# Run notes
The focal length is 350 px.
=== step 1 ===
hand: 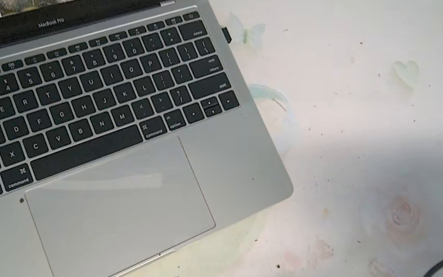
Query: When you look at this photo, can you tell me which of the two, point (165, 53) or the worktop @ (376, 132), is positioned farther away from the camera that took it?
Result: the worktop @ (376, 132)
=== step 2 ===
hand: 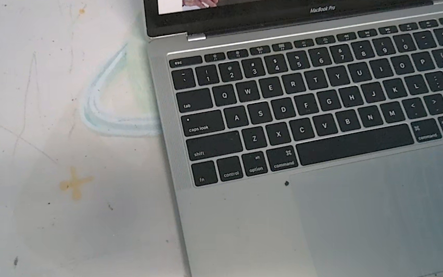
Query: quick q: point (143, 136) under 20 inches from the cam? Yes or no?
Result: yes
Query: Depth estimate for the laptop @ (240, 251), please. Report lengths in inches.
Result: 9.4 inches
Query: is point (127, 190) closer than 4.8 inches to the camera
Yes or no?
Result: no
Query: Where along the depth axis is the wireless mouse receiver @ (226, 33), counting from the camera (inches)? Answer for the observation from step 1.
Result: 14.7 inches
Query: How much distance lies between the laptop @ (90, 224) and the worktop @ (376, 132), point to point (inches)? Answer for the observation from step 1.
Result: 12.1 inches
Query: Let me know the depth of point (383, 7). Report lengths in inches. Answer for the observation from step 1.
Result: 18.2 inches
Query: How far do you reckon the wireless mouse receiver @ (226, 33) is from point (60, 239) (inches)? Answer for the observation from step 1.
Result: 9.6 inches
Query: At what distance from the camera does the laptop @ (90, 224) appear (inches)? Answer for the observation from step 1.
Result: 10.8 inches
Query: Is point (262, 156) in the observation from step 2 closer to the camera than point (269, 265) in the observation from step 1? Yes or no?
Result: yes
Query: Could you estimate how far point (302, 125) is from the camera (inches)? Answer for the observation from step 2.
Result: 11.1 inches
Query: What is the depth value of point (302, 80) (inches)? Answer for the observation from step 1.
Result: 15.3 inches
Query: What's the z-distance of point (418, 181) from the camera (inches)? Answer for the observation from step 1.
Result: 15.4 inches
